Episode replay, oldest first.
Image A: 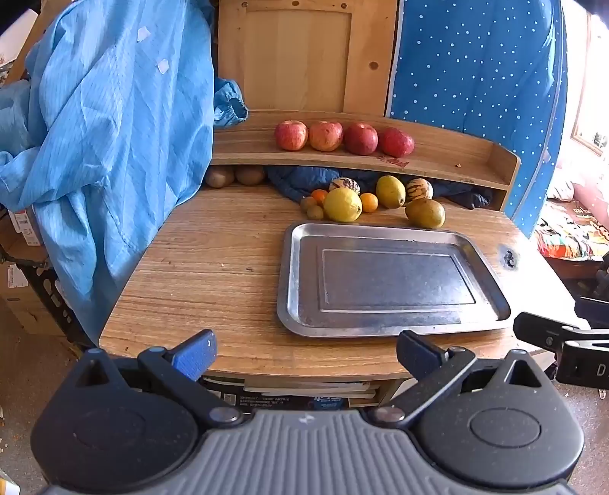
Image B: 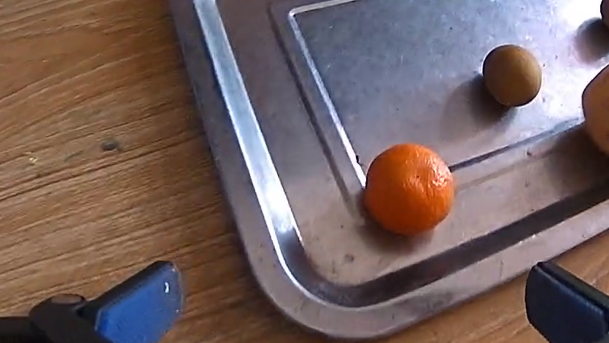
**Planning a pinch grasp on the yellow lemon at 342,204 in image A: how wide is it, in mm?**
59

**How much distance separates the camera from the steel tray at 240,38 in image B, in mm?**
243

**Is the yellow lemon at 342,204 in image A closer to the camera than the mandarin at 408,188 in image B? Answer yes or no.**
No

